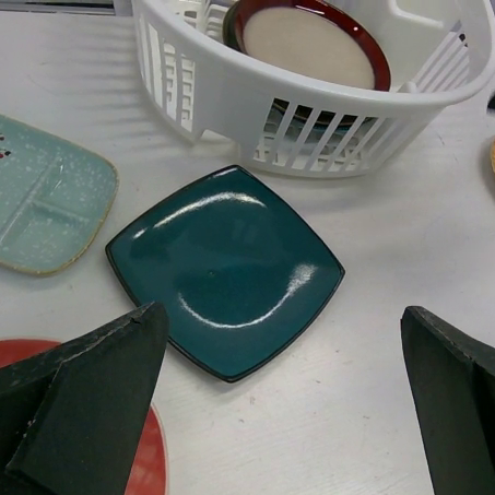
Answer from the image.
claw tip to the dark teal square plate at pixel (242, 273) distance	11 inches.
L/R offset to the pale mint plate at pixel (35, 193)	Left by 9 inches.
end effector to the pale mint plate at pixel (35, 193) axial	9 inches.
